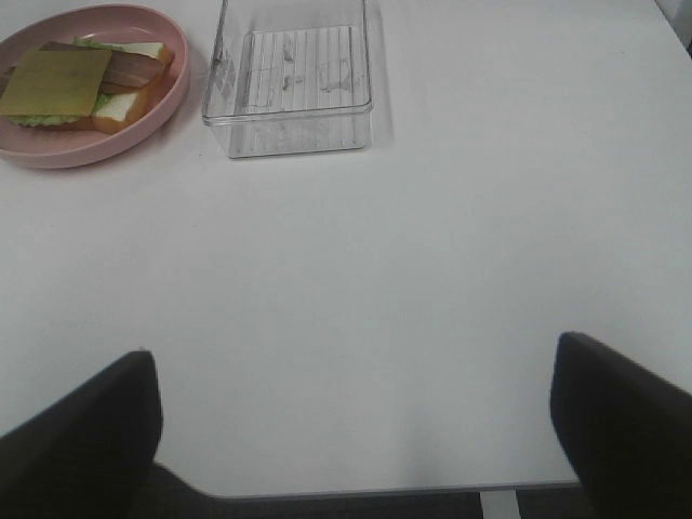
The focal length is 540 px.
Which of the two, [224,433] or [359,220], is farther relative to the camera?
[359,220]

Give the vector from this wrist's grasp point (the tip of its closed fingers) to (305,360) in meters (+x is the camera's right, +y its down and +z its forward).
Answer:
(-0.026, 0.045, 0.221)

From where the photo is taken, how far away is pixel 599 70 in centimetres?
46.6

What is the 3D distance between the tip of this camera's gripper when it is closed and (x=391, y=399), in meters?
0.215

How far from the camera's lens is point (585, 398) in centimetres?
10.5

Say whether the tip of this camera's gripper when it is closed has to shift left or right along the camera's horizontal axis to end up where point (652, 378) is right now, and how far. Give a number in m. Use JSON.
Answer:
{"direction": "right", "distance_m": 0.053}

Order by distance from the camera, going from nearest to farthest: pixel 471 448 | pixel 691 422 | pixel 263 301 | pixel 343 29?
pixel 691 422 → pixel 471 448 → pixel 263 301 → pixel 343 29

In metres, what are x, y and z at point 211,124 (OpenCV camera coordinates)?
(-0.102, -0.087, 0.409)

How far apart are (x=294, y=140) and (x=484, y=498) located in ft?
0.920

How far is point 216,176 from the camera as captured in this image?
17.15 inches

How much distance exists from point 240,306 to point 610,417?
0.969ft

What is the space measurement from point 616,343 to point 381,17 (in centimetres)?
37.2

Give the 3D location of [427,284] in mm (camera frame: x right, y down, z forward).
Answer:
(55, 30, 364)

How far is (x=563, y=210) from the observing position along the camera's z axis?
1.275 feet

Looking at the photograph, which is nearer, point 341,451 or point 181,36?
point 341,451

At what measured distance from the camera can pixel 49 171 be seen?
45.4 centimetres

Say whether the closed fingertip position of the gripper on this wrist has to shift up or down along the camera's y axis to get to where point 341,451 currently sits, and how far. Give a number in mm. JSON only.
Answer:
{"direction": "down", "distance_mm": 89}

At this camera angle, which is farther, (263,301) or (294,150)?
(294,150)

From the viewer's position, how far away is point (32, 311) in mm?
378

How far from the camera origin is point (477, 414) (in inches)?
12.38

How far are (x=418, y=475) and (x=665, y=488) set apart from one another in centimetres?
23.6

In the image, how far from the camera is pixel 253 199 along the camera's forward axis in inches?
16.51

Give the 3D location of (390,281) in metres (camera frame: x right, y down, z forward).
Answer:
(0.030, 0.028, 0.368)

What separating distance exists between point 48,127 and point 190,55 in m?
0.148

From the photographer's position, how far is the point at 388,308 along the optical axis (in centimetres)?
35.7

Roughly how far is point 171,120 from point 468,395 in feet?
1.111

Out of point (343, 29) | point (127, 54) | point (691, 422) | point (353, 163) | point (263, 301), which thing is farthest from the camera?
point (343, 29)
